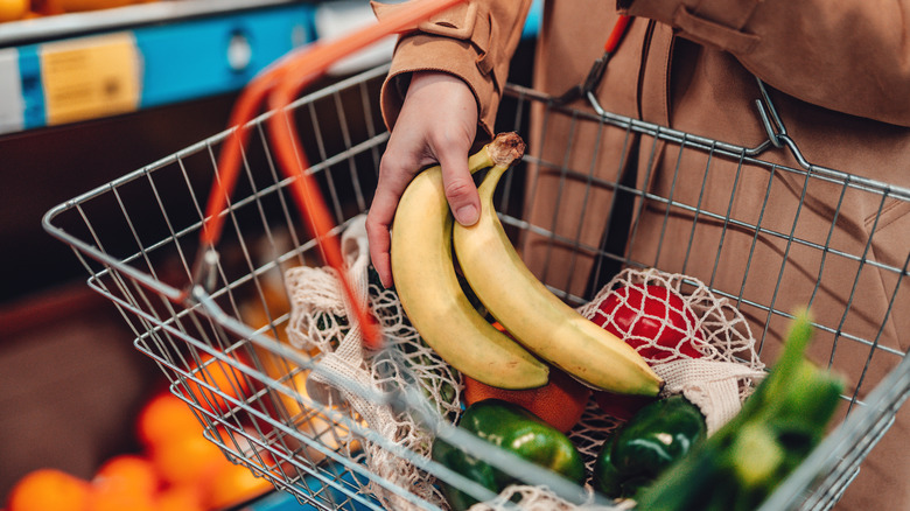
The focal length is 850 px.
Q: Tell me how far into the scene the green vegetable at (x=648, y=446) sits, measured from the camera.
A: 18.9 inches.
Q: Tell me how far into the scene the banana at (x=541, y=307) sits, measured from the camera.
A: 22.1 inches.
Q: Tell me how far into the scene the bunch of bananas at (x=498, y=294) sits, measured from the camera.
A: 22.3 inches.
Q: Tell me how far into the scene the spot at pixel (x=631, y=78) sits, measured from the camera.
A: 27.8 inches.
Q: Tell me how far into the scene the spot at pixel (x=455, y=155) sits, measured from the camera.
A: 22.6 inches.
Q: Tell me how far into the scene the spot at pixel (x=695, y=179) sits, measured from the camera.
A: 27.2 inches.
